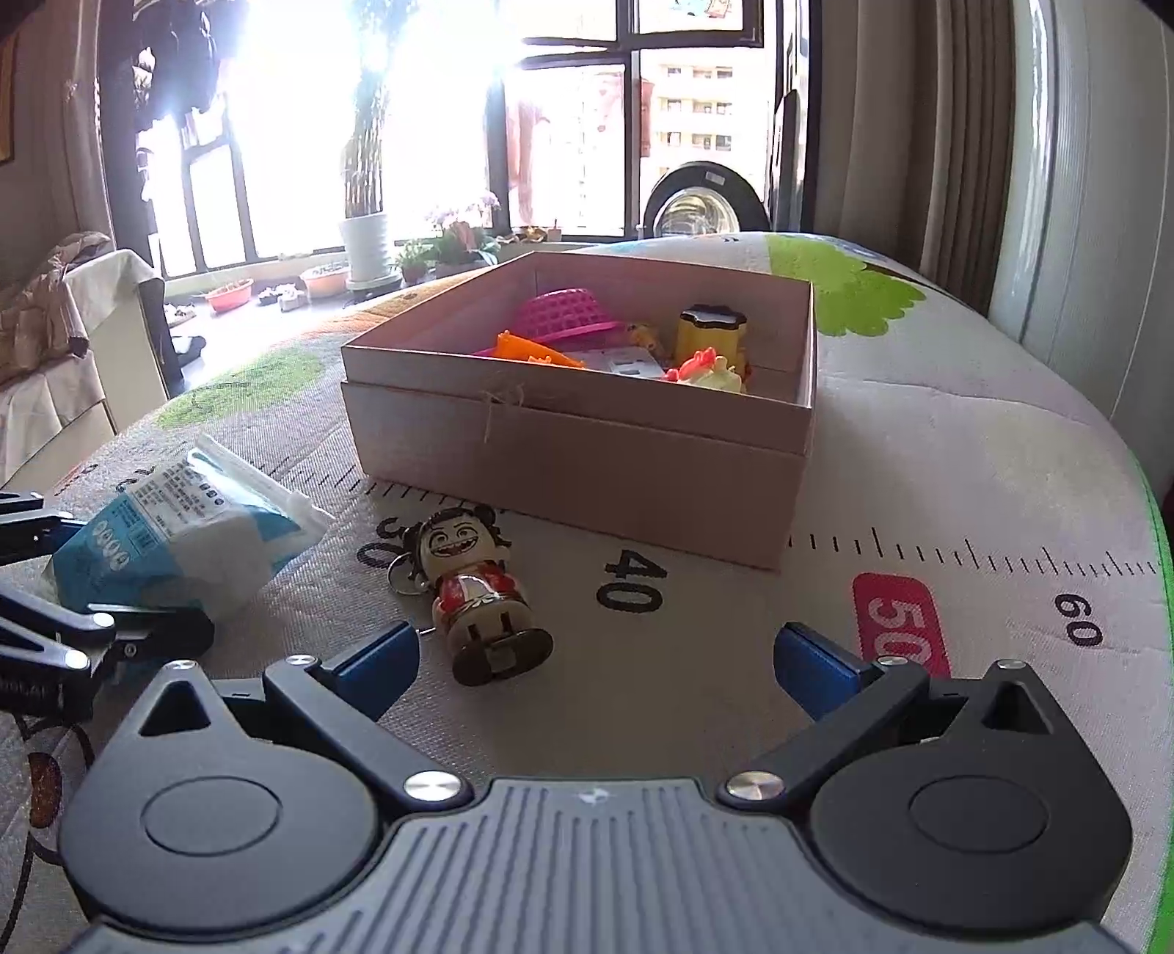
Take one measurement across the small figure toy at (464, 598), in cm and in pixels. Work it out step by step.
Real size ≈ 2.8 cm
Opposite edges: (432, 613), (512, 577)
Size in pixels = √((512 - 432)² + (613 - 577)²) = 88 px
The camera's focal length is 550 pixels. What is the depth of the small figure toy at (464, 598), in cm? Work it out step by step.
Depth = focal length · real size / size in pixels = 550 · 2.8 / 88 = 17.5 cm
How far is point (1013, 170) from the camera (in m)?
0.425
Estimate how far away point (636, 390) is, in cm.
17.9
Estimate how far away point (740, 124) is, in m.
1.968
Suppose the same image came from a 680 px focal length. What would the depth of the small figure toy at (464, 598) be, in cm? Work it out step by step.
Depth = focal length · real size / size in pixels = 680 · 2.8 / 88 = 21.6 cm
